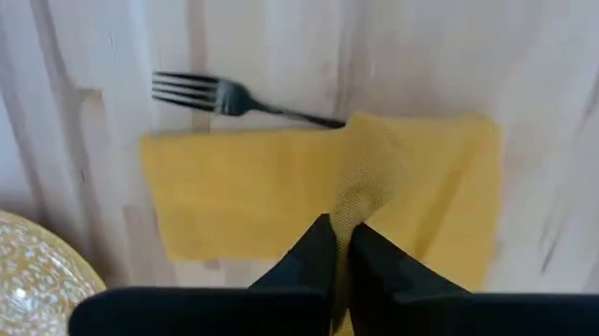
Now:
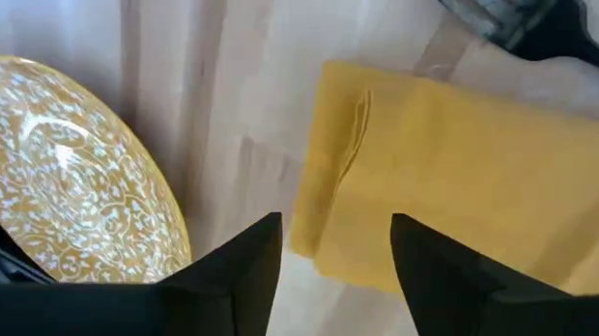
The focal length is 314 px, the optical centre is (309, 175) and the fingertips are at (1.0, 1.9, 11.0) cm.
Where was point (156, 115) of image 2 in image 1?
[63, 213]
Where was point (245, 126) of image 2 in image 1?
[121, 199]
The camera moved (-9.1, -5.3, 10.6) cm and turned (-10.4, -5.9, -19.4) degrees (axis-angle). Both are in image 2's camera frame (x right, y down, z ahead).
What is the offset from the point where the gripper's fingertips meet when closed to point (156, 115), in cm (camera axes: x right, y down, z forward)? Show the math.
Same point in image 1: (63, 213)
Lens distortion: small, but the point shifts too little to triangulate reliably
Estimated depth: about 19.3 cm
Right of the camera = (x - centre x) * depth / focal length = (156 - 309) * 19.3 / 314 = -9.4 cm
Down from the camera = (y - centre y) * depth / focal length = (115 - 175) * 19.3 / 314 = -3.7 cm
Offset = (right, down, depth) - fingertips = (-9.4, -3.7, 19.3) - (1.0, 1.9, 11.0) = (-10.4, -5.6, 8.3) cm
If I closed now, would that point be between the fingertips? no
